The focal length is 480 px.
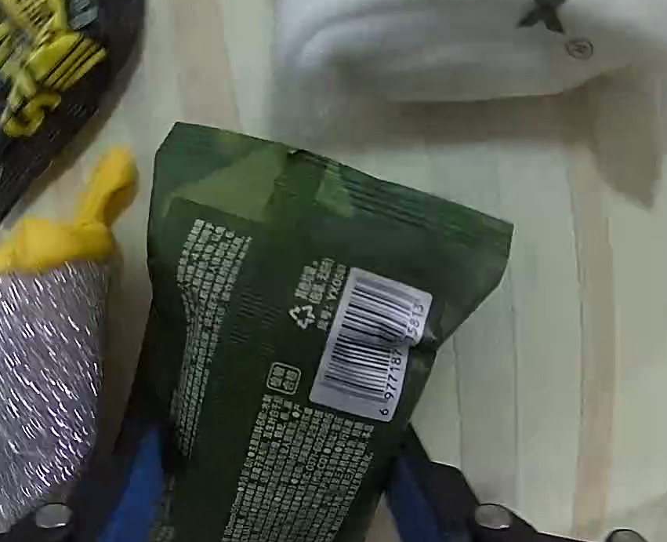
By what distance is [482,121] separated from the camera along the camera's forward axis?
0.103 m

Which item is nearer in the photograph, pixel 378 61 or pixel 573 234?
pixel 378 61

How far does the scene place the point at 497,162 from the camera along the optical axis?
104mm

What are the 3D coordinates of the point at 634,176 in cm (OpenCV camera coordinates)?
(7.6, -2.4, 10.3)

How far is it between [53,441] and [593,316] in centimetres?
13.1

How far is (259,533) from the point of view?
0.328 feet

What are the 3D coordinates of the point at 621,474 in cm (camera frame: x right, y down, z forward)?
(8.3, 5.5, 10.9)

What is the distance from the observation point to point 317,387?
9.3 centimetres

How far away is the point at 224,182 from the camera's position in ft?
0.301

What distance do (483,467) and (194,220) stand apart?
9.0cm

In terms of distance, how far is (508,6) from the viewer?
7.7 centimetres

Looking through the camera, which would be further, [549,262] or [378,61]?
[549,262]

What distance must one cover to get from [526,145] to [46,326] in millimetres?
115

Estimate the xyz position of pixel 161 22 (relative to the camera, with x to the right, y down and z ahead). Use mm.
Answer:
(-41, -63, 104)

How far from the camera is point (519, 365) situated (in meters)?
0.108

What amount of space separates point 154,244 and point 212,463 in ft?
0.162

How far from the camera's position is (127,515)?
0.075 m

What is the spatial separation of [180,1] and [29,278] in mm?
77

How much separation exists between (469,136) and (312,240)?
4.5 cm

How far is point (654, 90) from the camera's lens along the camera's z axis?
0.328 feet
